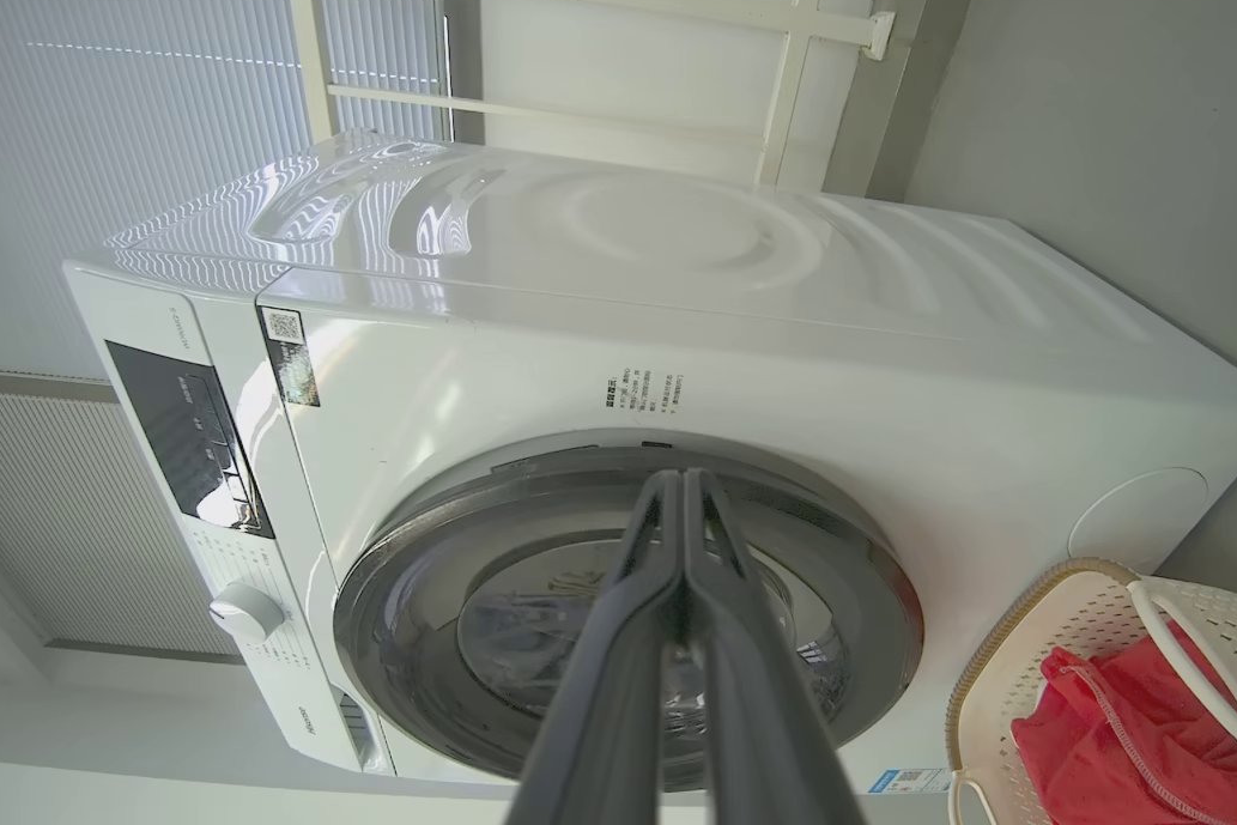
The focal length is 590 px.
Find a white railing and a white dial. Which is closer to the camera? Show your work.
White railing: pixel (800, 20), depth ≈ 105.5 cm
White dial: pixel (247, 613), depth ≈ 49.9 cm
Depths: 49.9 < 105.5
Closer: white dial
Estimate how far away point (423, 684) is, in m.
0.514
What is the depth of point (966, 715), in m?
0.560
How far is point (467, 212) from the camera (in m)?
0.518
